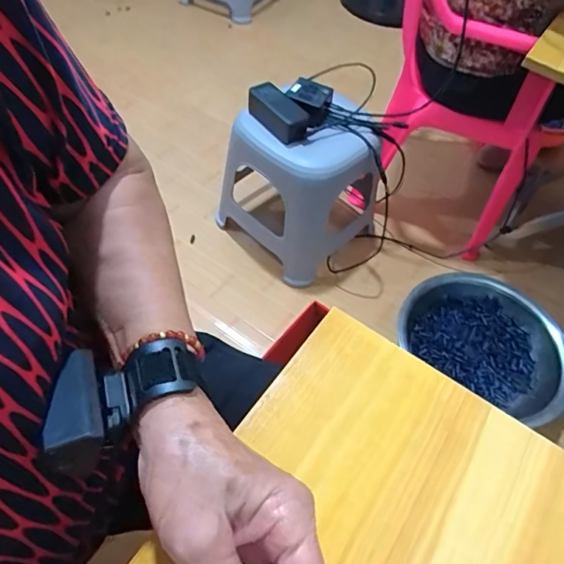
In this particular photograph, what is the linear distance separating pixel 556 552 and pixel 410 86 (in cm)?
94.6

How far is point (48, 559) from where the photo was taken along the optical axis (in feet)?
1.004

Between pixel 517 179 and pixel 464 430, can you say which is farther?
pixel 517 179

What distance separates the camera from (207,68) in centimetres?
181.1

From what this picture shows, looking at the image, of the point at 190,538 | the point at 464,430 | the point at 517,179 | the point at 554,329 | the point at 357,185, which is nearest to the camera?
the point at 190,538

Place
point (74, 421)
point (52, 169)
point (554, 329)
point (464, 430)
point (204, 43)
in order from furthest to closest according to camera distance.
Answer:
1. point (204, 43)
2. point (554, 329)
3. point (464, 430)
4. point (52, 169)
5. point (74, 421)

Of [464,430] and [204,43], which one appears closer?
[464,430]

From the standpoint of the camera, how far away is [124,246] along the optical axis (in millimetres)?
299

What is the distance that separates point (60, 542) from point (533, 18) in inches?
38.85

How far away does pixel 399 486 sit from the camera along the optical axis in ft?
1.082

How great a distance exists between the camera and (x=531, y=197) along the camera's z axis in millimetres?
1285

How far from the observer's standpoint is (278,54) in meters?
1.740

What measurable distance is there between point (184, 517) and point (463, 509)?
0.214m

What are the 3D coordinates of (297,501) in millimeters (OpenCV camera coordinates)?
(8, 111, 226)

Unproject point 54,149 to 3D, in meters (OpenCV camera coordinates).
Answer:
(-0.129, -0.075, 0.258)

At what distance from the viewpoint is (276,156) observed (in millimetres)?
865

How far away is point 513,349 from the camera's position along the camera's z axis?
3.095ft

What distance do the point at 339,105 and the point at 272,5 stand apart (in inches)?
51.67

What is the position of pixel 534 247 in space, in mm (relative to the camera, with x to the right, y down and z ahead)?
(711, -96, 1267)

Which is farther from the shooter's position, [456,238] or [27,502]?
[456,238]

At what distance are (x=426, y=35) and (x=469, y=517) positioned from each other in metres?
0.911

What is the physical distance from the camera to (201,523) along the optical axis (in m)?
0.209

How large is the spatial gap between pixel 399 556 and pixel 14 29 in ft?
1.246
